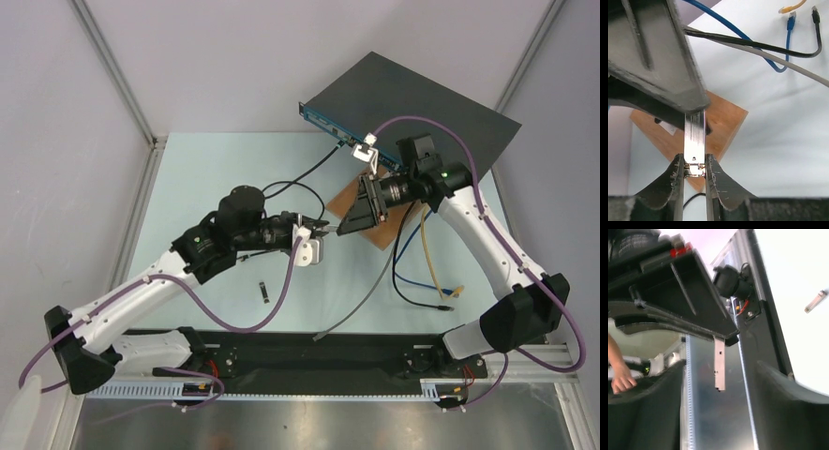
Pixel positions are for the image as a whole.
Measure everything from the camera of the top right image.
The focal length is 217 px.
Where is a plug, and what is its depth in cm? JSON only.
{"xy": [695, 138], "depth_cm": 14.0}
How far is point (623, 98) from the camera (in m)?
0.148
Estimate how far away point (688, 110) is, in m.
0.118
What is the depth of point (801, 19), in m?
0.444
